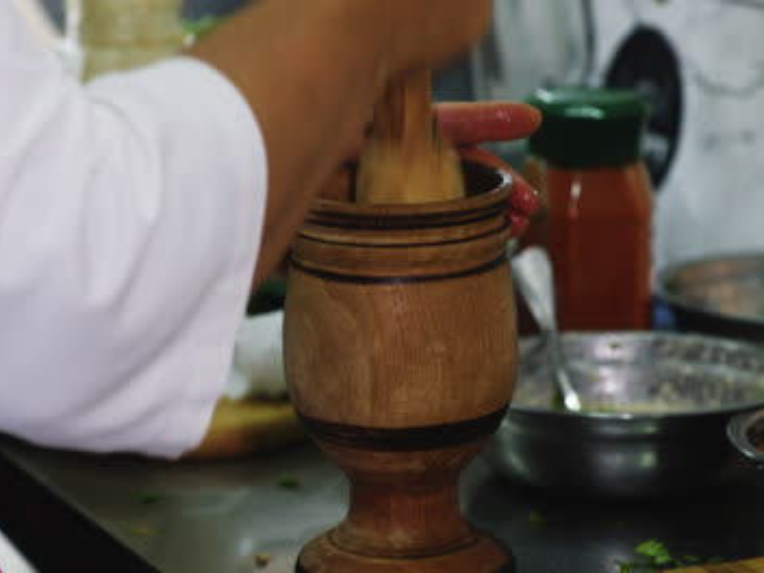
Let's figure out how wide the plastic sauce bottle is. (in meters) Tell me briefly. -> 0.08 m, roughly.
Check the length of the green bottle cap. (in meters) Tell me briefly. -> It measures roughly 0.08 m.
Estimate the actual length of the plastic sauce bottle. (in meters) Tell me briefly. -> I'd say 0.16 m.
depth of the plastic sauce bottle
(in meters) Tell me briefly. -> 1.54 m, roughly.
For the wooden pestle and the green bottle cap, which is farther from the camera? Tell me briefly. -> The green bottle cap, it's more distant.
